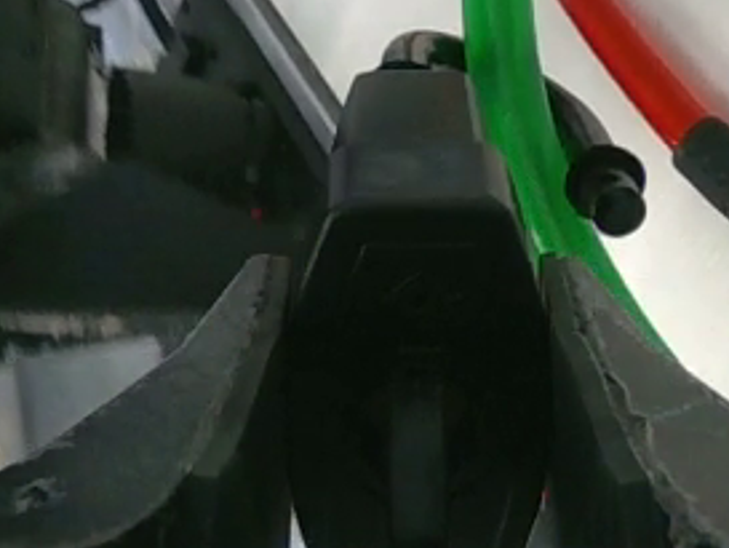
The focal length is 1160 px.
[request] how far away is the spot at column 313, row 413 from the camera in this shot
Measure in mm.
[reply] 125 mm or so.
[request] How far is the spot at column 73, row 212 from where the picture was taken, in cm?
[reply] Roughly 21.6 cm.
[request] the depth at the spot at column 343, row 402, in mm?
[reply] It's about 125 mm away.
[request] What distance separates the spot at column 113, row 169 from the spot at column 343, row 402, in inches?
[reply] About 4.7 in, straight-line.
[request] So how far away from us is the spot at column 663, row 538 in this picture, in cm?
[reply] It's 7.4 cm away.
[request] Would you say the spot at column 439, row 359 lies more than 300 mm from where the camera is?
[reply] no
